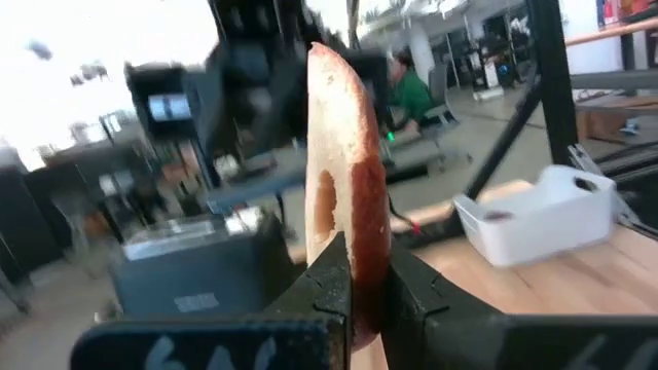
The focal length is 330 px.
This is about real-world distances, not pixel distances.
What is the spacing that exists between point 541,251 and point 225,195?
2.733 ft

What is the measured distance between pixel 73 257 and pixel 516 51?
6.350m

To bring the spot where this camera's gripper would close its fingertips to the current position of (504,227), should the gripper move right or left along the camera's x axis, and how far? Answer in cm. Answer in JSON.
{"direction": "right", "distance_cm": 22.5}

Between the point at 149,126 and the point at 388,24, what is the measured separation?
4.615m

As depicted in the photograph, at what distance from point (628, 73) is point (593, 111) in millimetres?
525

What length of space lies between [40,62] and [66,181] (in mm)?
1308

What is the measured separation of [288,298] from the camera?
0.064 metres

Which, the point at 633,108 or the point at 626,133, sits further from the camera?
the point at 626,133

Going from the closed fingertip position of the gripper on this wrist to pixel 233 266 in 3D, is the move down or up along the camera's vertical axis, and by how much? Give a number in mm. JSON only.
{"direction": "down", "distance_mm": 87}

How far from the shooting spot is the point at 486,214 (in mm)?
575

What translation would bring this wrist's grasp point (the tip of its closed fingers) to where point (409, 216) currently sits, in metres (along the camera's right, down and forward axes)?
(0.167, 0.045, 0.648)

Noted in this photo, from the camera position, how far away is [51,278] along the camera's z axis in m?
4.435

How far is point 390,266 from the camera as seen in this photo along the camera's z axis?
0.080 meters

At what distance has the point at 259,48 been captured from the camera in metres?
0.245

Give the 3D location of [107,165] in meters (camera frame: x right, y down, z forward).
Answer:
(-2.648, -0.263, 3.894)

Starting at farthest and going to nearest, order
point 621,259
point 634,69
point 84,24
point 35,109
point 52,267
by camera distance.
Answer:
1. point 52,267
2. point 35,109
3. point 84,24
4. point 634,69
5. point 621,259

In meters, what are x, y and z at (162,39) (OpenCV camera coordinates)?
(-1.761, -1.551, 3.441)

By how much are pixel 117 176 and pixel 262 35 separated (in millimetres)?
4438

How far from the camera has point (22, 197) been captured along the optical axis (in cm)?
383.7

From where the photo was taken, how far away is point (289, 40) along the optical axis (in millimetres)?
248

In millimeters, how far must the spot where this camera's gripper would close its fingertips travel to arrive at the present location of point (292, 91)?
138

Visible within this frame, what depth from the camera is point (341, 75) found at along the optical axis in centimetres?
10.5

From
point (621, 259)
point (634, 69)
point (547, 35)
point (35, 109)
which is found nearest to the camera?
point (621, 259)

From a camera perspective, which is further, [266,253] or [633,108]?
[633,108]

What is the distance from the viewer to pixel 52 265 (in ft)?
13.647

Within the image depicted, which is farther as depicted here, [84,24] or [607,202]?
[84,24]

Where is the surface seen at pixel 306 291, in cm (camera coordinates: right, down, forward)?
(-0.5, 2.1, 6.6)
